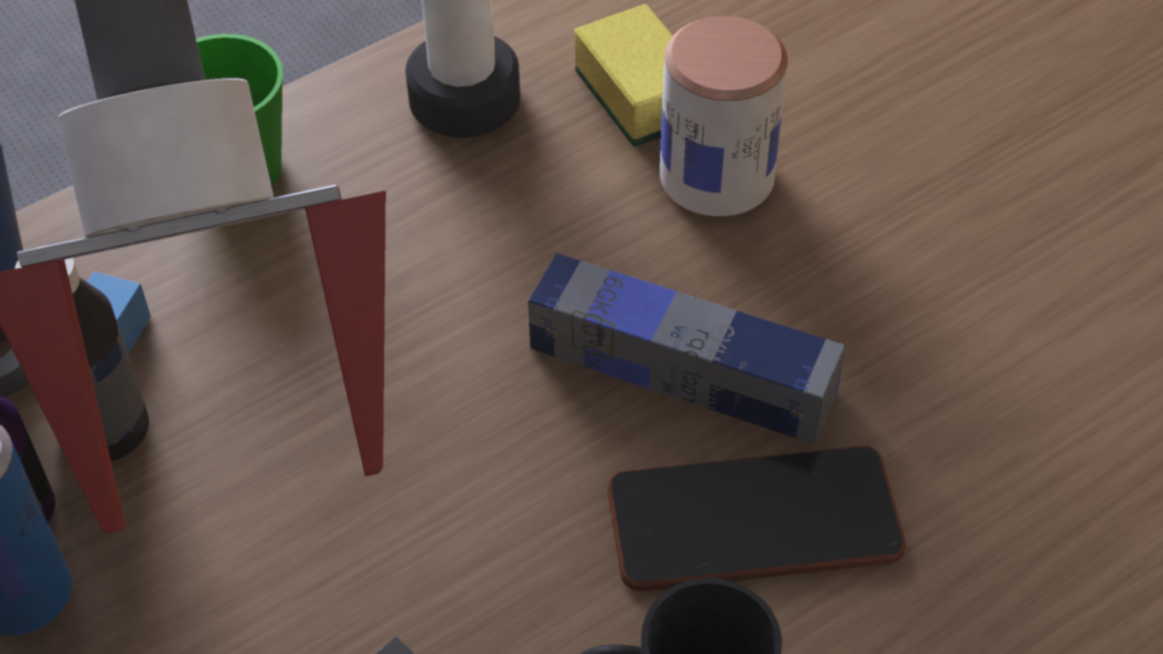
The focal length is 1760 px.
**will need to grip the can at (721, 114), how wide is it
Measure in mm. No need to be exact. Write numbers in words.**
seventy-two millimetres

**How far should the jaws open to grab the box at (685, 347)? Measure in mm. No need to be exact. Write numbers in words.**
fifty-nine millimetres

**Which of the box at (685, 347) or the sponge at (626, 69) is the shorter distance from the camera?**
the box

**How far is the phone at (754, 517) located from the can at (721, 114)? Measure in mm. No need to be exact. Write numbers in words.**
two hundred forty-four millimetres

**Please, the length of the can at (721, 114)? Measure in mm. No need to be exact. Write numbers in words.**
one hundred twenty-six millimetres

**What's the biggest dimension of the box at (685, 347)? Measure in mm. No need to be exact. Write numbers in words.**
one hundred eighty-three millimetres

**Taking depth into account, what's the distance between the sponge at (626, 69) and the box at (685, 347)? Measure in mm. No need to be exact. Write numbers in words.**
two hundred thirty-nine millimetres

